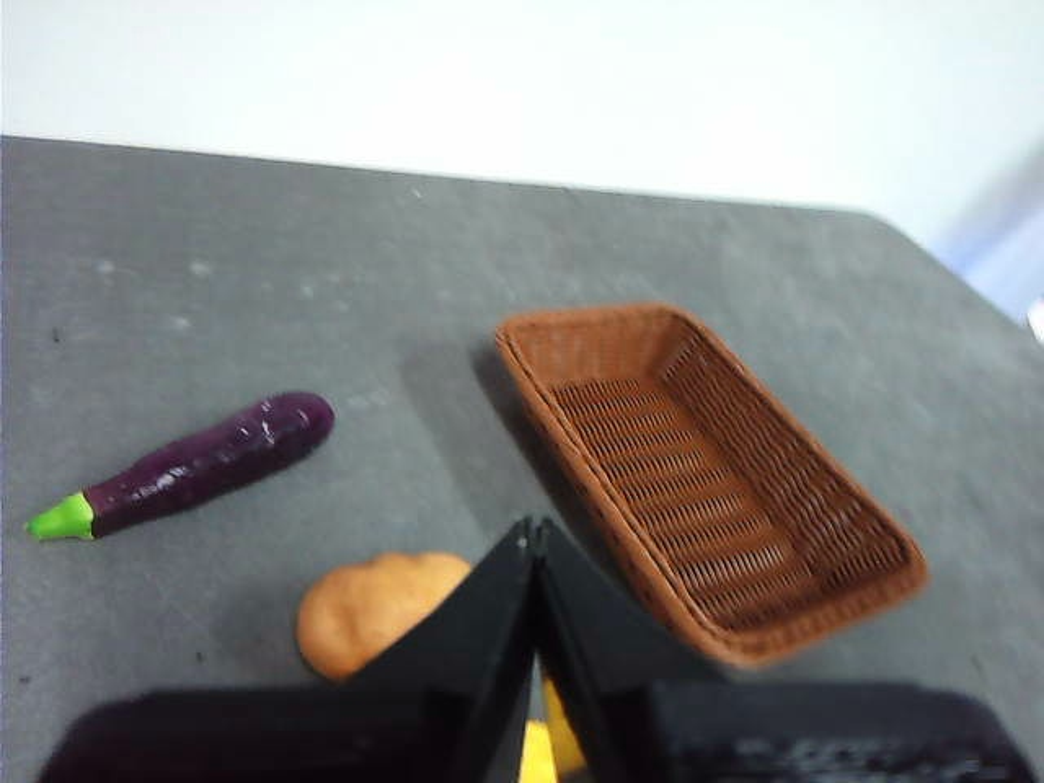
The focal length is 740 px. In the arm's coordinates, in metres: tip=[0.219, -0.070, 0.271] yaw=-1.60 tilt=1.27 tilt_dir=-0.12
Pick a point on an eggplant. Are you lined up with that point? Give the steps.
Eggplant: at (204, 462)
Where the gripper would land if it went straight down: below the picture
Gap right in the picture ≈ -0.127 m
Gap up in the picture ≈ 0.213 m
Picture right, in the arm's axes = (cos(yaw), sin(yaw)) = (cos(-1.60), sin(-1.60)) = (-0.029, -1.000)
Picture up, in the arm's axes = (-sin(yaw), cos(yaw)) = (1.000, -0.029)
Move = gap right × picture right + gap up × picture up = -0.127 × (-0.029, -1.000) + 0.213 × (1.000, -0.029) = (0.217, 0.121) m
New position = tip + move = (0.219, -0.070) + (0.217, 0.121) = (0.436, 0.051) m
Length of the move = √(0.217² + 0.121²) = 0.248 m
Lined up (within 0.02 m)? 0.248 ≥ 0.02, so no
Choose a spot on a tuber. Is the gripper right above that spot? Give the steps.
Tuber: at (376, 606)
Where the gripper would land if it went straight down: below the picture
Gap right in the picture ≈ -0.021 m
Gap up in the picture ≈ 0.124 m
Picture right, in the arm's axes = (cos(yaw), sin(yaw)) = (cos(-1.60), sin(-1.60)) = (-0.029, -1.000)
Picture up, in the arm's axes = (-sin(yaw), cos(yaw)) = (1.000, -0.029)
Move = gap right × picture right + gap up × picture up = -0.021 × (-0.029, -1.000) + 0.124 × (1.000, -0.029) = (0.125, 0.017) m
New position = tip + move = (0.219, -0.070) + (0.125, 0.017) = (0.344, -0.053) m
Length of the move = √(0.125² + 0.017²) = 0.126 m
Lined up (within 0.02 m)? 0.126 ≥ 0.02, so no
